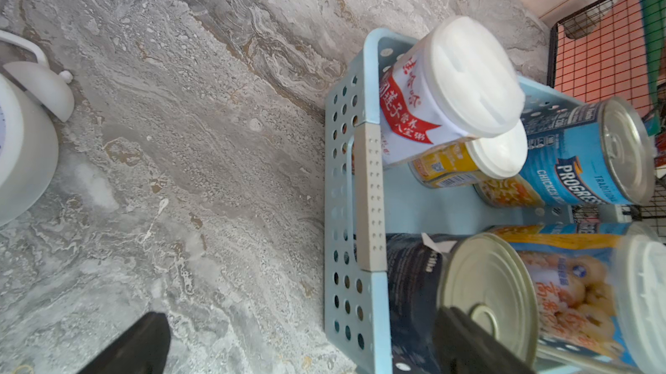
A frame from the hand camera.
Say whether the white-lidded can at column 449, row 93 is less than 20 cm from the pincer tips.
yes
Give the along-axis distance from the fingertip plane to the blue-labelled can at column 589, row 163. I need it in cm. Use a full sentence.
Along where the gripper points, the separation between its tips and the blue-labelled can at column 589, row 163 is 13.3 cm.
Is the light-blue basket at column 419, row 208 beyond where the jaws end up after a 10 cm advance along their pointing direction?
yes
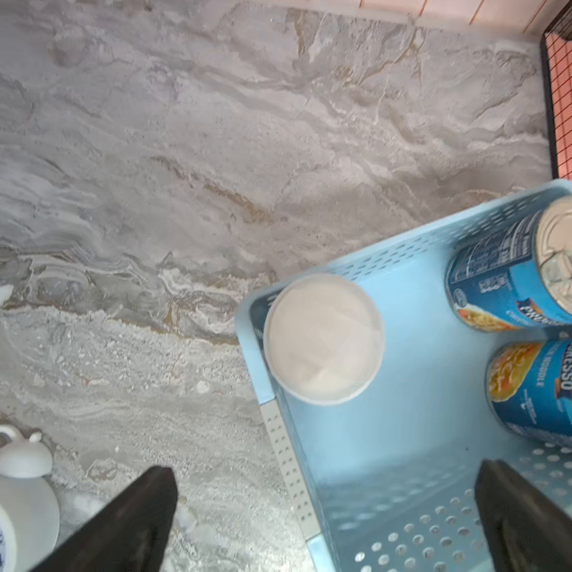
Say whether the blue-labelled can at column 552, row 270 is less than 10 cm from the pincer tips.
no
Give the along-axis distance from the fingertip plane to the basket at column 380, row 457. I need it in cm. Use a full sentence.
Along where the gripper points, the separation between its tips and the basket at column 380, row 457 is 12.6 cm.
